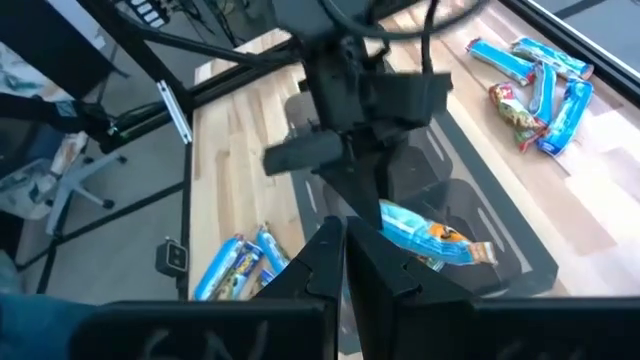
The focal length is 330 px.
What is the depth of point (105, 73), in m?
3.153
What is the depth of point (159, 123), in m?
0.856
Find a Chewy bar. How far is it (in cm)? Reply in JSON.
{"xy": [516, 68], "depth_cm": 53.0}
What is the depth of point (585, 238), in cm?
38.3
